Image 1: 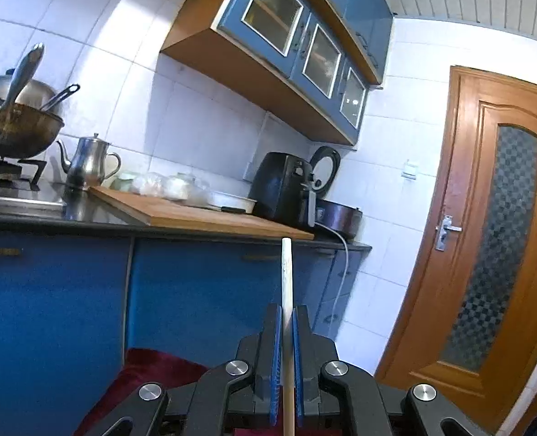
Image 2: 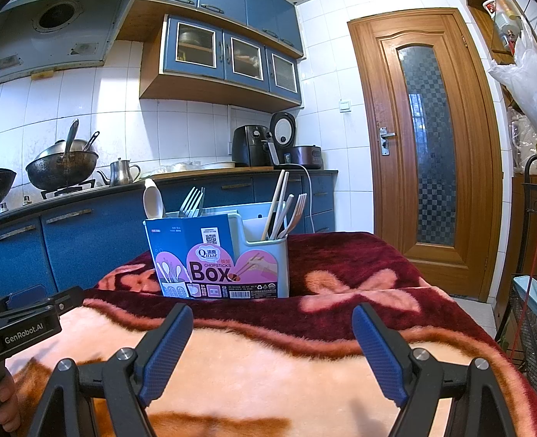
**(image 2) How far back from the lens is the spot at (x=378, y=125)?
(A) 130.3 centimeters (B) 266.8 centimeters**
(A) 130.3 centimeters

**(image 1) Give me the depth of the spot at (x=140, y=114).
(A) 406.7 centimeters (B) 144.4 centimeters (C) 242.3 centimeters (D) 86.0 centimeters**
(D) 86.0 centimeters

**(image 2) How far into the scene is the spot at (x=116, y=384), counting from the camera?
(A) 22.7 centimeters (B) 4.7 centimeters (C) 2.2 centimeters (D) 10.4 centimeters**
(B) 4.7 centimeters

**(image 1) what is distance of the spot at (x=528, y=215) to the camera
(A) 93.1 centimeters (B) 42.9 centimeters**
(A) 93.1 centimeters

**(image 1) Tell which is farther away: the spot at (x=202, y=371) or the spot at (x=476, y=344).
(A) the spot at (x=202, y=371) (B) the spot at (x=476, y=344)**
(B) the spot at (x=476, y=344)

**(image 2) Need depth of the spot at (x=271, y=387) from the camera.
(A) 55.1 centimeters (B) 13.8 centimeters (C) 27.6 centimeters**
(B) 13.8 centimeters

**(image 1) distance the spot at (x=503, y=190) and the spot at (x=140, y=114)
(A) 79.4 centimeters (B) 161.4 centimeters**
(B) 161.4 centimeters

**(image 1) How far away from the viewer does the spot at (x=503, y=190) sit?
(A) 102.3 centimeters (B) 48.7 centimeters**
(A) 102.3 centimeters

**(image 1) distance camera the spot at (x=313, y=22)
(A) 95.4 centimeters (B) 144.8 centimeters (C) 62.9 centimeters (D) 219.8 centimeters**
(A) 95.4 centimeters

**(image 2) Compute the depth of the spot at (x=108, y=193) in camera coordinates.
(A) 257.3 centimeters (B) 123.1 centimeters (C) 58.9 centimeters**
(C) 58.9 centimeters

